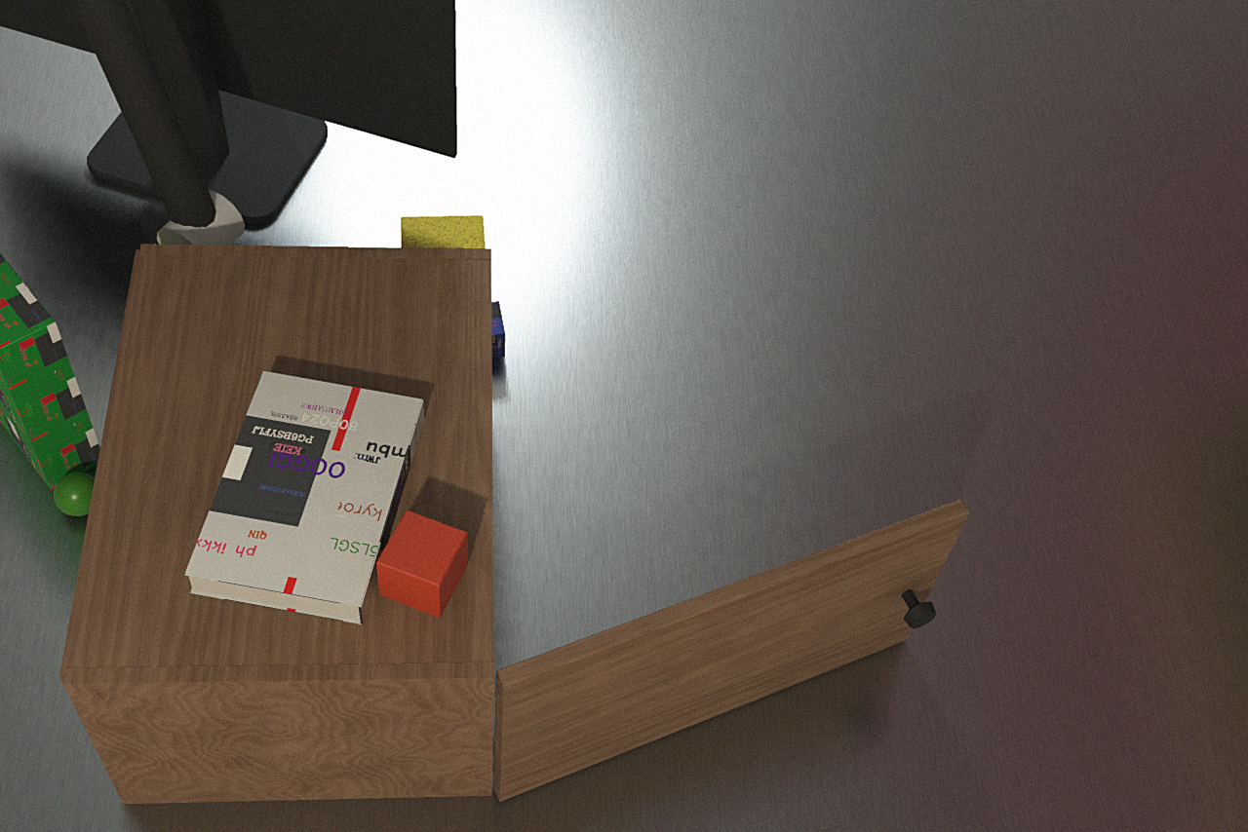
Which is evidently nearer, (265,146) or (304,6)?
(304,6)

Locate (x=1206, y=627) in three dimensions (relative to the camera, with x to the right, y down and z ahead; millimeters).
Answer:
(537, 196, 1385)

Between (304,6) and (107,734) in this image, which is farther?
(304,6)

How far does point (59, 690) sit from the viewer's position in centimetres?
126.0

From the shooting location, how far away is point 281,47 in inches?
58.22

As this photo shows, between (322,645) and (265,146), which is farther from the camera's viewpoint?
(265,146)

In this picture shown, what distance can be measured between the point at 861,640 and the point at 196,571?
22.33 inches

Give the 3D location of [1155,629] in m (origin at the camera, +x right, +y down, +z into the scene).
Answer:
(0.489, 0.197, 1.380)

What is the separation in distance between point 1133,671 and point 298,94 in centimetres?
98.0

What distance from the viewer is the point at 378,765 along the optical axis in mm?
1173

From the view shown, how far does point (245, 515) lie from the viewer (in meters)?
1.09

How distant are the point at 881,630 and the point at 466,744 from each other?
0.38m

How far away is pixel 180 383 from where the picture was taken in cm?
118.7

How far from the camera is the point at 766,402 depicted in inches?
58.95

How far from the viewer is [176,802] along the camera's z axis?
1.21 m

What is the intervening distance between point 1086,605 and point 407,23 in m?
0.83

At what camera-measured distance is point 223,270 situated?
1258 millimetres
